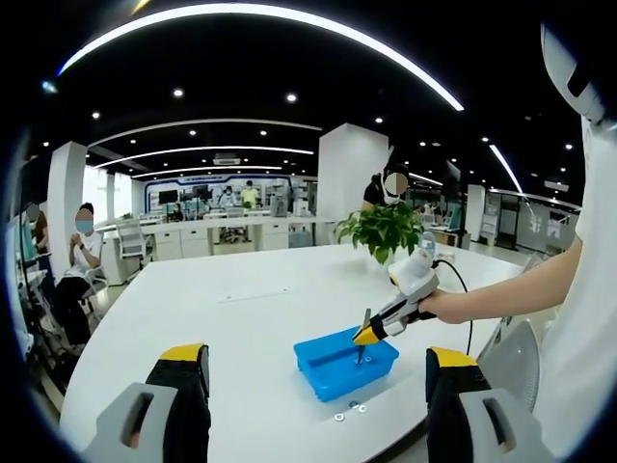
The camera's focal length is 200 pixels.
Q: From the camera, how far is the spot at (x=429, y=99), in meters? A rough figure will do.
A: 2.0
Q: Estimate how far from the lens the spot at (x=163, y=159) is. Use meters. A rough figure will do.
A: 4.1
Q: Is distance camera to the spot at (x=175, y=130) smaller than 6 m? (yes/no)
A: yes
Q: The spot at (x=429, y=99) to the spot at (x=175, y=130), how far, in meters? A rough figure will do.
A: 4.5
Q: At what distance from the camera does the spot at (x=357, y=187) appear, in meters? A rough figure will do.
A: 3.1
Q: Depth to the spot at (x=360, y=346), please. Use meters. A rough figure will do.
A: 0.4
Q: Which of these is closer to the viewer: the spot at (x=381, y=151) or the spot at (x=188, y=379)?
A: spot at (x=188, y=379)
